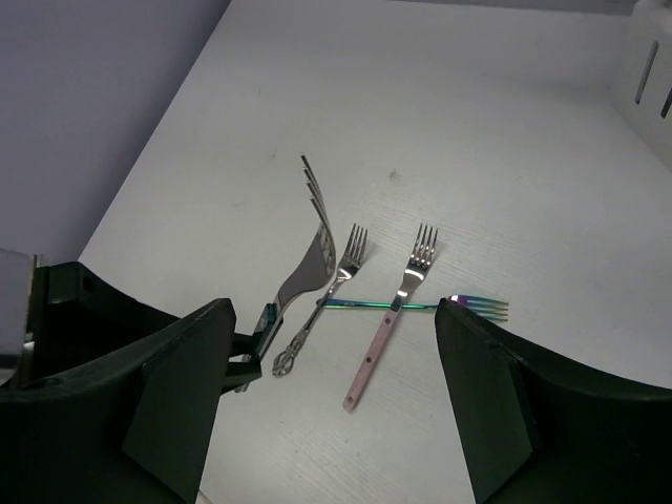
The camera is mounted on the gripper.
distance camera to point [190, 84]: 743 millimetres
distance camera to point [499, 450]: 90 millimetres
distance camera to point [497, 88]: 485 millimetres
distance camera to point [301, 188]: 559 millimetres
distance camera to point [513, 22]: 504 millimetres
